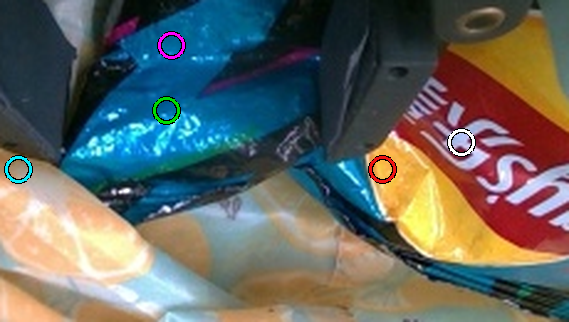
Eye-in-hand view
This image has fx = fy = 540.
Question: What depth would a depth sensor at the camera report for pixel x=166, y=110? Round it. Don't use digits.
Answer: nine centimetres

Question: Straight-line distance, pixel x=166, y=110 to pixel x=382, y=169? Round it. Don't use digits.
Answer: four centimetres

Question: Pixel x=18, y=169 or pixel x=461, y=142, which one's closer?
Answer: pixel x=18, y=169

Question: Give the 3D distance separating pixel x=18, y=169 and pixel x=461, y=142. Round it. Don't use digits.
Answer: eight centimetres

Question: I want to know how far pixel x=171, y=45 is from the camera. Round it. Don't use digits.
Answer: nine centimetres

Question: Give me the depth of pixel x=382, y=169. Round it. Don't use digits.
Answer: ten centimetres

